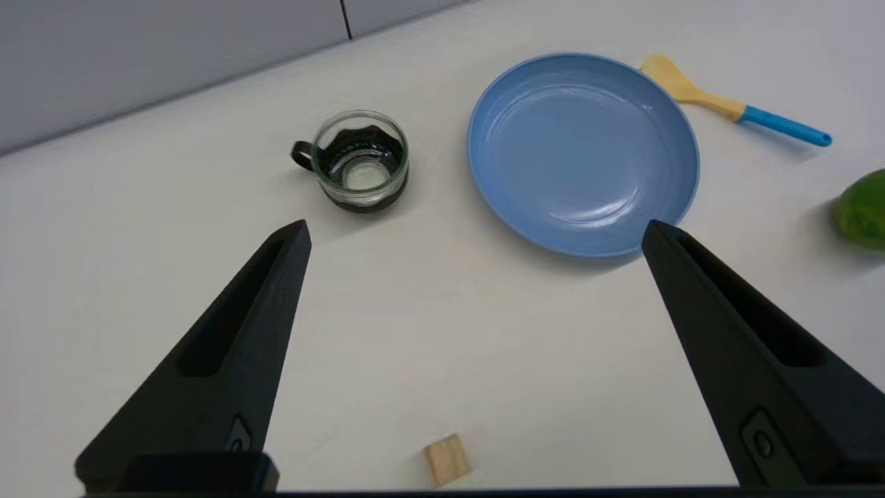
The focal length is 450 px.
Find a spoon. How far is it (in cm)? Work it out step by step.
Location: (733, 106)
Opposite edges: (641, 65), (806, 143)
Size in the image = sqrt((806 - 641)^2 + (143 - 65)^2) = 183 px
Actual size ≈ 17.0 cm
Depth = focal length * actual size / size in the image = 450 * 17.0 / 183 = 41.8 cm
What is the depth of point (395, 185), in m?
0.354
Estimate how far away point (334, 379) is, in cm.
34.1
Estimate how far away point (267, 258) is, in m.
0.102
